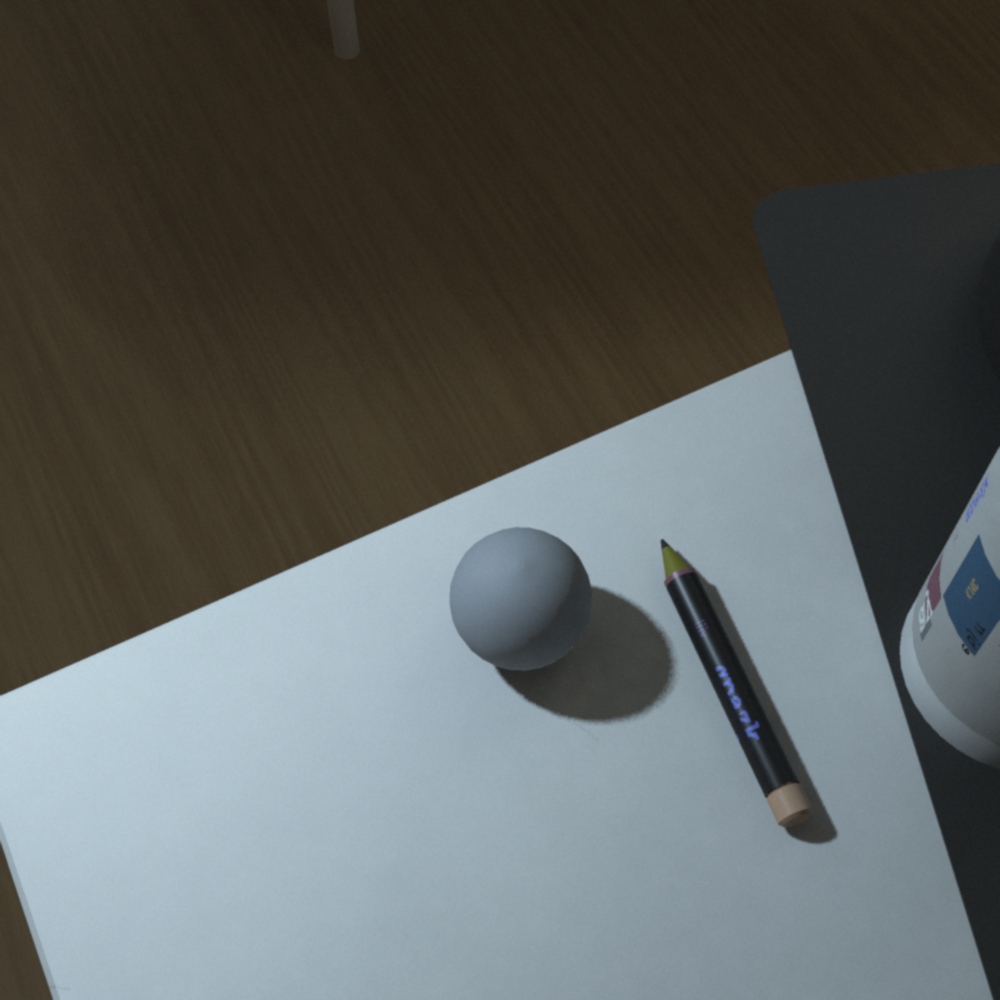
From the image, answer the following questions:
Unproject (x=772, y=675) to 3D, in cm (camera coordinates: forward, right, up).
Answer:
(40.8, 7.8, -5.0)

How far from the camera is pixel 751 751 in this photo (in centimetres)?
38.8

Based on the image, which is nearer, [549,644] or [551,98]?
[549,644]

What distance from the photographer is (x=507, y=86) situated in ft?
5.118

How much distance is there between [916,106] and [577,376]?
1.681ft

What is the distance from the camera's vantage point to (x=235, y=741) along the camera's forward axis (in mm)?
400

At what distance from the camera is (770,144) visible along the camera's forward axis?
4.964 ft

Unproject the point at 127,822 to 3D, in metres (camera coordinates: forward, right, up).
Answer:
(0.388, -0.101, -0.088)

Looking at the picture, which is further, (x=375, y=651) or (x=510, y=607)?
(x=375, y=651)

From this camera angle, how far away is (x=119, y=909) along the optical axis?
0.377 m

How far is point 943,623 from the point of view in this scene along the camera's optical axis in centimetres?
36.8

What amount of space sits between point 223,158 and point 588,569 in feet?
3.923

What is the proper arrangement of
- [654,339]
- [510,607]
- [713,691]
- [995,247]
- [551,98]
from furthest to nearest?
[551,98]
[654,339]
[995,247]
[713,691]
[510,607]

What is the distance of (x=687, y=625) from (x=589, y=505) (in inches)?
2.02

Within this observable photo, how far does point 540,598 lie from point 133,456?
39.93 inches

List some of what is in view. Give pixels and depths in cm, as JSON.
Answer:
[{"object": "ball", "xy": [520, 598], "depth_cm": 37.9}]

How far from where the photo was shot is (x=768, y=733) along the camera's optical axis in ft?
1.275

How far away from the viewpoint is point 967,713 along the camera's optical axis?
37.8 centimetres
